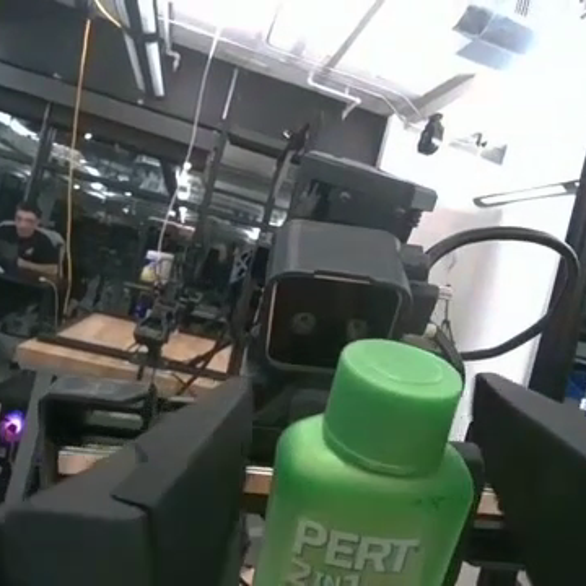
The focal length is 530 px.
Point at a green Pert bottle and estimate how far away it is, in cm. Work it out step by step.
Location: (370, 503)
Opposite edges: (277, 455), (473, 489)
Apparent span = √((473 − 277)² + (489 − 455)²) = 199 px
Physical span ≈ 3.5 cm
Distance from the camera = focal length × physical span / apparent span = 530 × 3.5 / 199 = 9.3 cm
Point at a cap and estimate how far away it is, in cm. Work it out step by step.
Location: (394, 384)
Opposite edges: (333, 391), (450, 425)
Apparent span = √((450 − 333)² + (425 − 391)²) = 122 px
Physical span ≈ 2.1 cm
Distance from the camera = focal length × physical span / apparent span = 530 × 2.1 / 122 = 9.1 cm
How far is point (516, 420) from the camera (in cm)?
8.7
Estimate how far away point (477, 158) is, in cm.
475.1
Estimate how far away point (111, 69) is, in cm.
445.6
